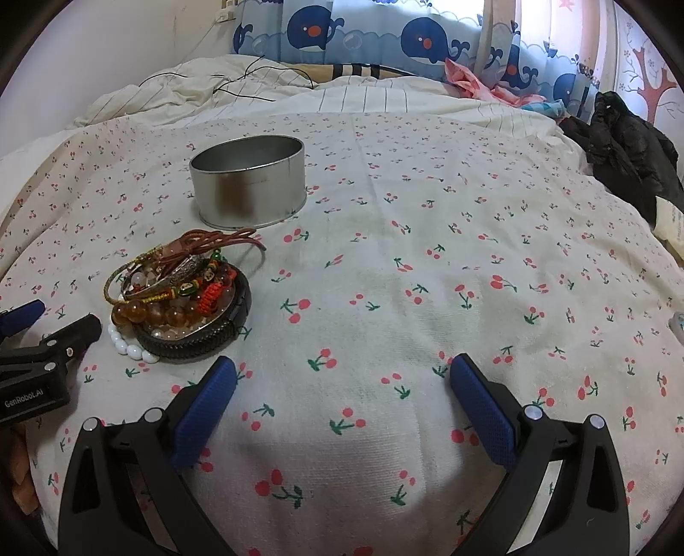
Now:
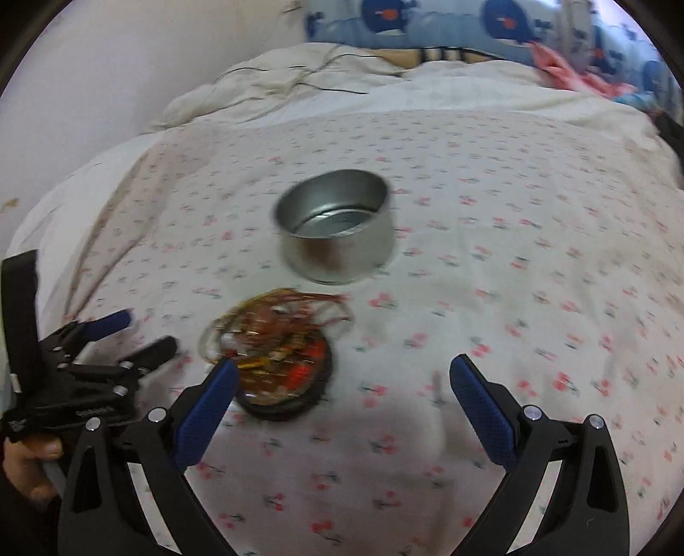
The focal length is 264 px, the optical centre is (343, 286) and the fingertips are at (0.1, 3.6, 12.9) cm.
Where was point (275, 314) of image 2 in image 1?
[186, 247]
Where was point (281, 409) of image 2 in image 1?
[193, 342]
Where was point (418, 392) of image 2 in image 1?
[343, 309]
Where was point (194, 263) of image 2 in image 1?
[105, 234]
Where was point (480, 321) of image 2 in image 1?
[397, 245]
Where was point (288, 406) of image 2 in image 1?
[201, 338]
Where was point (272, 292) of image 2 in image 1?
[183, 235]
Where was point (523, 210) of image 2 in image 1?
[428, 171]
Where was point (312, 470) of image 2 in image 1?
[239, 410]
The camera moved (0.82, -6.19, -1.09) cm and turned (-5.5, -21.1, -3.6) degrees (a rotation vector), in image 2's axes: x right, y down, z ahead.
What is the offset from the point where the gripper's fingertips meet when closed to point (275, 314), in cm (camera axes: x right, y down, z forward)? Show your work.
Match in image 1: (186, 247)
Lens distortion: significant, but it mostly cancels in the depth
With the camera's turn undone = (186, 247) rotated by (5.5, 21.1, 3.6) degrees = (300, 221)
Parallax in y = 221 - 314 = -93 px
Pixels from centre = 221 - 286 = -65 px
Depth = (focal length * move down - pixels from centre * move ahead) / parallax = (264 * (-6.19) - (-65) * (-1.09)) / (-93) = (-1634.16 - 70.85) / (-93) = -1705.01 / (-93) = 18.3 cm
Right of the camera = (x - centre x) * depth / focal length = (275 - 343) * 18.3 / 264 = -4.7 cm
Down from the camera = (y - centre y) * depth / focal length = (314 - 286) * 18.3 / 264 = 1.9 cm
Offset = (right, down, depth) - fingertips = (-4.7, 1.9, 18.3) - (0.1, 3.6, 12.9) = (-4.8, -1.7, 5.4) cm
Would the fingertips close on that exact spot? no
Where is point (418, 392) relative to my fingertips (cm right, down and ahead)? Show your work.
Match in image 1: (343, 309)
Lens distortion: too large to triangulate
Depth ~ 13.2 cm
Right of the camera ~ 4.1 cm
Down from the camera ~ 5.8 cm
Offset = (right, down, depth) - fingertips = (4.1, 5.8, 13.2) - (0.1, 3.6, 12.9) = (4.0, 2.2, 0.3) cm
Would the fingertips close on that exact spot? no
